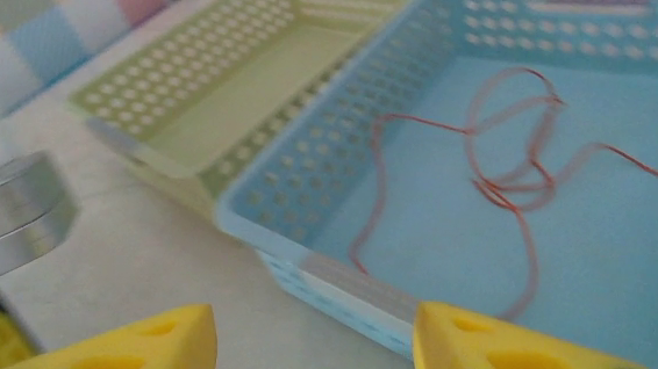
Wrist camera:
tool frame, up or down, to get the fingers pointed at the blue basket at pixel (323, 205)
Down.
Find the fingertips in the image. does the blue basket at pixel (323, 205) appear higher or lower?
Higher.
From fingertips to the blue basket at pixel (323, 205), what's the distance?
209 millimeters.
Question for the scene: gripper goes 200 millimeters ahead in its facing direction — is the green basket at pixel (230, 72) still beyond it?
Yes.
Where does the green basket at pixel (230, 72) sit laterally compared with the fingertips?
Left: 85 millimeters.
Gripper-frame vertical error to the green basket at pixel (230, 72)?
Down: 66 millimeters.
